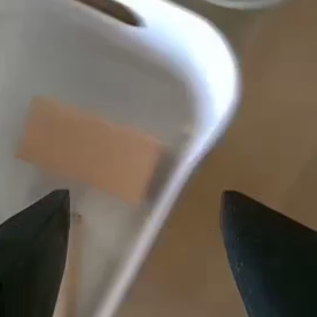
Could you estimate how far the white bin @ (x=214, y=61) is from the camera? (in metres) 0.120
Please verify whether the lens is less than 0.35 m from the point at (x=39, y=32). yes
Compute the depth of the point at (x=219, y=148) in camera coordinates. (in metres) 0.191
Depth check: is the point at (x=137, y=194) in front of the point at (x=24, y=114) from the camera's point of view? yes
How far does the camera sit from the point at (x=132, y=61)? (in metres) 0.187
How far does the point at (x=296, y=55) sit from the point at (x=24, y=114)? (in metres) 0.143
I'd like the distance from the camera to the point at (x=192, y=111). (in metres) 0.188
